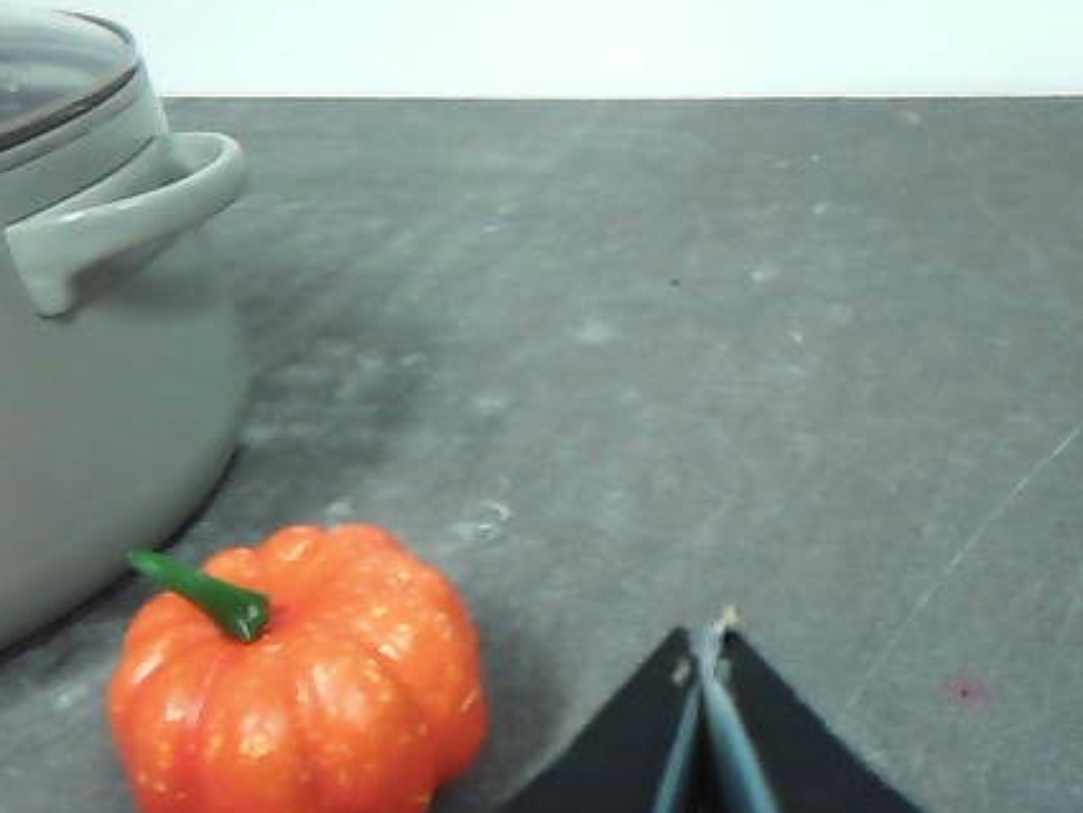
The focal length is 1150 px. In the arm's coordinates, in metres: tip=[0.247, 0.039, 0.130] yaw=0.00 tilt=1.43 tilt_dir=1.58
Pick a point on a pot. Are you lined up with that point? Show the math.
Pot: pixel (57, 342)
Where the gripper would land if it went straight down: below the picture
Error right in the picture ≈ -0.166 m
Error up in the picture ≈ 0.164 m
Picture right, in the arm's axes = (cos(yaw), sin(yaw)) = (cos(0.00), sin(0.00)) = (1.000, 0.000)
Picture up, in the arm's axes = (-sin(yaw), cos(yaw)) = (0.000, 1.000)
Move = error right × picture right + error up × picture up = -0.166 × (1.000, 0.000) + 0.164 × (0.000, 1.000) = (-0.166, 0.164) m
New position = tip + move = (0.247, 0.039) + (-0.166, 0.164) = (0.081, 0.203) m
Length of the move = √((-0.166)² + 0.164²) = 0.233 m
Lined up (within 0.02 m)? 0.233 ≥ 0.02, so no
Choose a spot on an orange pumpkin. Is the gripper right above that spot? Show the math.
Orange pumpkin: pixel (294, 691)
Where the gripper would land if it went straight down: below the picture
Error right in the picture ≈ -0.086 m
Error up in the picture ≈ 0.079 m
Picture right, in the arm's axes = (cos(yaw), sin(yaw)) = (cos(0.00), sin(0.00)) = (1.000, 0.000)
Picture up, in the arm's axes = (-sin(yaw), cos(yaw)) = (0.000, 1.000)
Move = error right × picture right + error up × picture up = -0.086 × (1.000, 0.000) + 0.079 × (0.000, 1.000) = (-0.086, 0.079) m
New position = tip + move = (0.247, 0.039) + (-0.086, 0.079) = (0.161, 0.118) m
Length of the move = √((-0.086)² + 0.079²) = 0.117 m
Lined up (within 0.02 m)? 0.117 ≥ 0.02, so no
